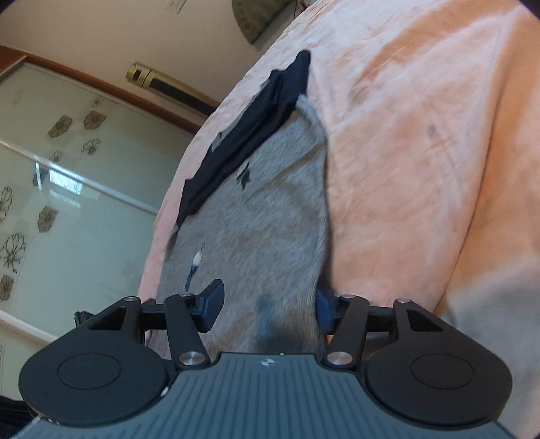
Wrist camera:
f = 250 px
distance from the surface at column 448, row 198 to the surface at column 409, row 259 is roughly 35 mm
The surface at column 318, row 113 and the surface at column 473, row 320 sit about 221 mm from each other.
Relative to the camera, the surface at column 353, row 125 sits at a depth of 176 mm.
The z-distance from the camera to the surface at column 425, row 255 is 99 mm.
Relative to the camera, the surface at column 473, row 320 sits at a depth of 70 mm.
